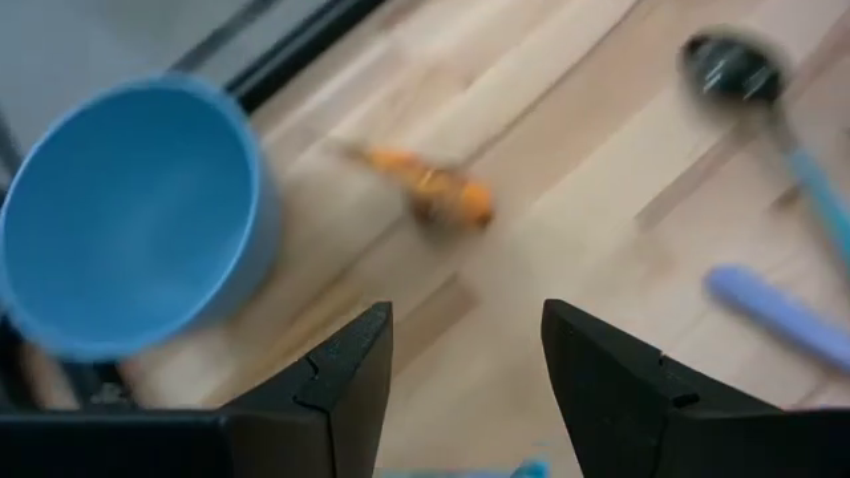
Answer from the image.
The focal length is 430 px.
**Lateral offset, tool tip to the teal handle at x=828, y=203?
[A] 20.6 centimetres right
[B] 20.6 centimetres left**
[A] 20.6 centimetres right

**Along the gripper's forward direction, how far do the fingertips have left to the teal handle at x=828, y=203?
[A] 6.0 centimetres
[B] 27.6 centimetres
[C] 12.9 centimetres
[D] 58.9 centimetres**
[C] 12.9 centimetres

